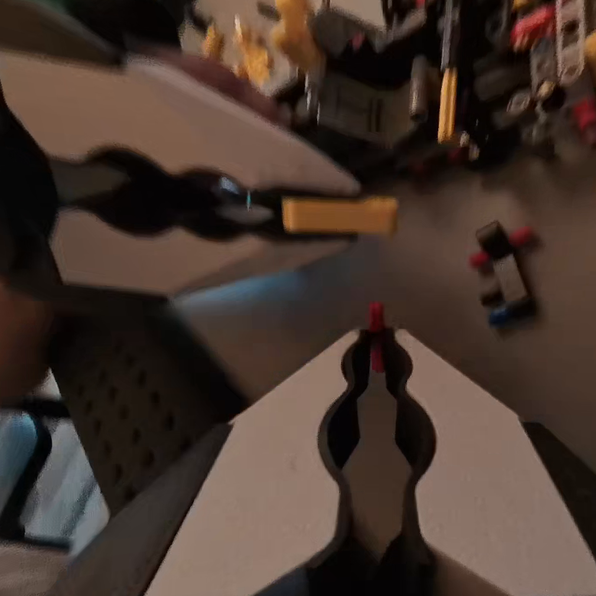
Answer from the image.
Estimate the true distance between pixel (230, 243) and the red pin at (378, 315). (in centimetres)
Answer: The distance is about 4.7 cm.
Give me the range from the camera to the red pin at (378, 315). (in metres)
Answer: About 0.142 m.
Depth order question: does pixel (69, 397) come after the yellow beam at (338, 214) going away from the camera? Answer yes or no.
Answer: yes
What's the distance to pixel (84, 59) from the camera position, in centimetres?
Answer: That's 14.4 cm.
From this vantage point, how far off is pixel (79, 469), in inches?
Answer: It's 69.1 in away.
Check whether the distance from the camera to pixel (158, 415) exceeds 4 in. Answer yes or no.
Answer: yes
